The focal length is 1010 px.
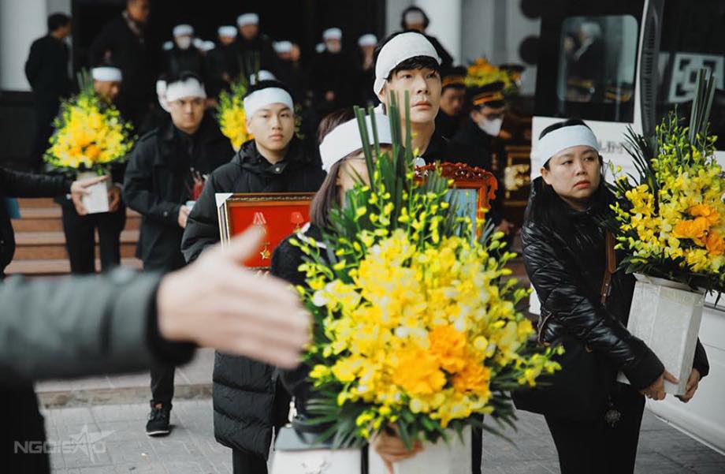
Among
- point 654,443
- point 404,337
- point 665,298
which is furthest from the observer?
point 654,443

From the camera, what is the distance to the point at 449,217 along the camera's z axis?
2941mm

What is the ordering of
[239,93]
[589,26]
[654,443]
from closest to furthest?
[654,443]
[589,26]
[239,93]

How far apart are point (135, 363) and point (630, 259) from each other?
3024 millimetres

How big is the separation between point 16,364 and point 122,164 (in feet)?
22.5

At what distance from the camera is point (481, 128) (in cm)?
962

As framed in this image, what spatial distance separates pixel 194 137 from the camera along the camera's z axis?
698cm

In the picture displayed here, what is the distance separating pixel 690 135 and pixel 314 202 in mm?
1838

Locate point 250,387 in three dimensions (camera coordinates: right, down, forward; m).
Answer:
(-0.49, 0.66, 4.45)

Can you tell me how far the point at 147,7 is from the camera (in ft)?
41.7

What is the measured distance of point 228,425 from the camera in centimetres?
451

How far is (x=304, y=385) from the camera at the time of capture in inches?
118

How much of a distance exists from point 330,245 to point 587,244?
170 centimetres

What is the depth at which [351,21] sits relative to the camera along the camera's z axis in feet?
58.5

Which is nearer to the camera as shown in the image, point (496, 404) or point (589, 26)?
point (496, 404)

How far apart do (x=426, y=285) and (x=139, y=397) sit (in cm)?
518

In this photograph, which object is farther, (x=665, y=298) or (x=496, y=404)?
(x=665, y=298)

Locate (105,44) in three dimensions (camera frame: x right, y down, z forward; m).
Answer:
(-3.18, -2.38, 12.49)

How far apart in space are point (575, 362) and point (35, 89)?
9.79m

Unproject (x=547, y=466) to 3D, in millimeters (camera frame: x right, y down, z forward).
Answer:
(1105, 1371, 6031)

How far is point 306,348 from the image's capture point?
108 inches

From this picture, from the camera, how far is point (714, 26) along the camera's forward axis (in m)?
6.50

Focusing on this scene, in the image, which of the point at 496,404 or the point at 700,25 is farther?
the point at 700,25
